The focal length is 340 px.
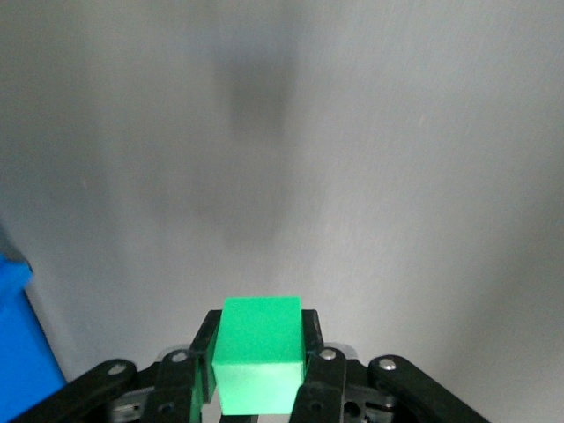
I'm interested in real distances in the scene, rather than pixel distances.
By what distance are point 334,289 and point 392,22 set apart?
0.682ft

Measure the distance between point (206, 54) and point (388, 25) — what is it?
0.112 metres

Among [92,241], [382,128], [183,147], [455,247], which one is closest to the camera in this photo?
[382,128]

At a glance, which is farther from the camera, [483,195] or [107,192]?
[107,192]

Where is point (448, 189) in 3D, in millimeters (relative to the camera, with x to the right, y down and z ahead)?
(118, -18, 246)

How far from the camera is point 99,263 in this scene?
1.026ft

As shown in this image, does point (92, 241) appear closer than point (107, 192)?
No

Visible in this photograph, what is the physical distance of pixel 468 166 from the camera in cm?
23.6

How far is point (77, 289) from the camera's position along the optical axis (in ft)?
1.089

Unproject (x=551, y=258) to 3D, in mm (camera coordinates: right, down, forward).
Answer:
(209, 34, 266)

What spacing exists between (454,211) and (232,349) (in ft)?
0.650

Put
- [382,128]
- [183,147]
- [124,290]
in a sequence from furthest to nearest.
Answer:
[124,290] > [183,147] > [382,128]

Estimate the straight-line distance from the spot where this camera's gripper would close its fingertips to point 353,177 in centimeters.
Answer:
13.7

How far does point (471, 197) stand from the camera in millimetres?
247

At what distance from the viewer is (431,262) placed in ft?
0.913

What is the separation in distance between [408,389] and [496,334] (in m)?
0.274

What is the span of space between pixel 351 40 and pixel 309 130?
0.060 metres

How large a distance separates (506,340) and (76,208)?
1.315 ft

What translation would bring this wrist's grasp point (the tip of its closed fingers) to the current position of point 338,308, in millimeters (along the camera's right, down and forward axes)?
(60, 24, 150)

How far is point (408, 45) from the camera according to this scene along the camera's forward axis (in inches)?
7.98

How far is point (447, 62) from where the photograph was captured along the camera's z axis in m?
0.205

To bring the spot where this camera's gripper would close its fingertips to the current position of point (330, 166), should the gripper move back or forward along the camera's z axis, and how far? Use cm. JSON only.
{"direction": "forward", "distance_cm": 8.1}

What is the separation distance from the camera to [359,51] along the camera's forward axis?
0.679 ft

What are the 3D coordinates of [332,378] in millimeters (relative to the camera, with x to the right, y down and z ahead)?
(14, 49, 103)

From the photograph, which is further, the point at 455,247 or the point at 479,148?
the point at 455,247

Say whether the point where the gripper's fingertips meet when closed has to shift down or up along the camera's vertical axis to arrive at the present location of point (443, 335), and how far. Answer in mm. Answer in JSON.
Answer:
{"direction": "down", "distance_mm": 51}

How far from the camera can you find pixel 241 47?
0.212 meters
